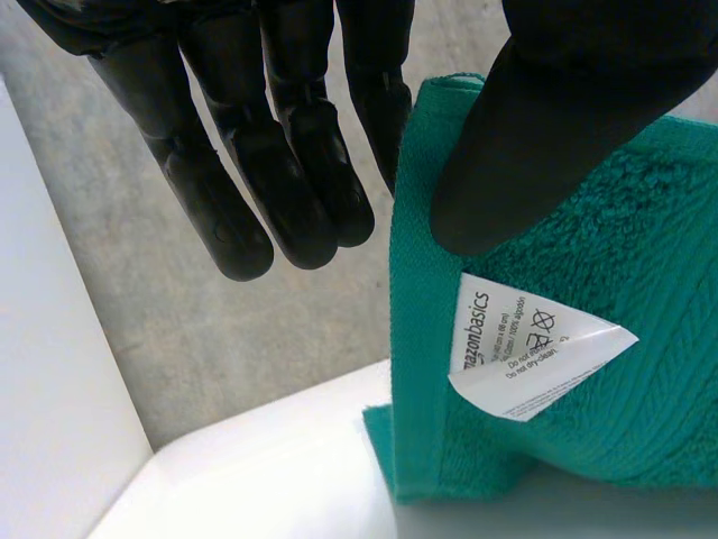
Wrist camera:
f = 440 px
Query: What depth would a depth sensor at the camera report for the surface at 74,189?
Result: Roughly 22.0 in.
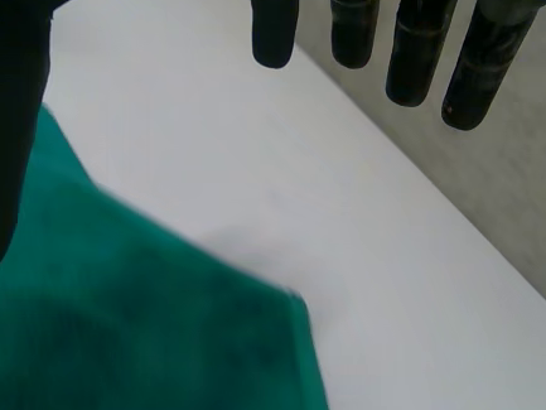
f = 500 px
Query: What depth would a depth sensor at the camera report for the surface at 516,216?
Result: Roughly 24.7 in.
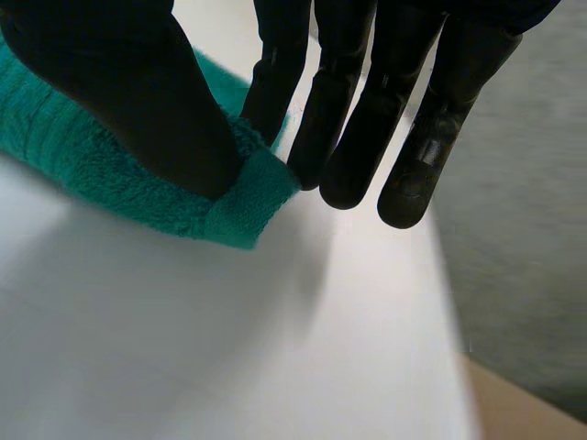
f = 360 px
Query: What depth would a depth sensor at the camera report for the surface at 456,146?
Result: Roughly 23.9 in.
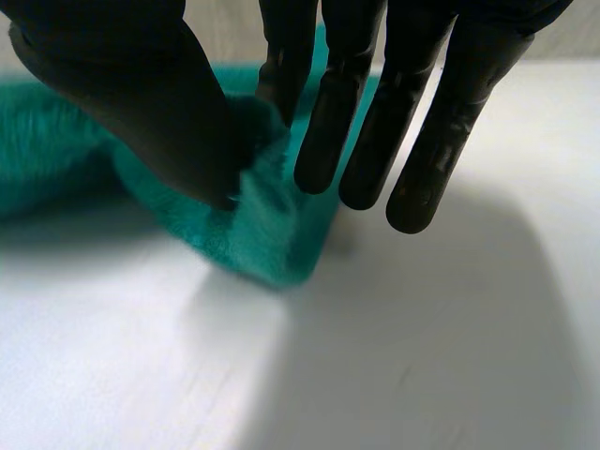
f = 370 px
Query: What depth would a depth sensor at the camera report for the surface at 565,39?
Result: Roughly 19.2 in.
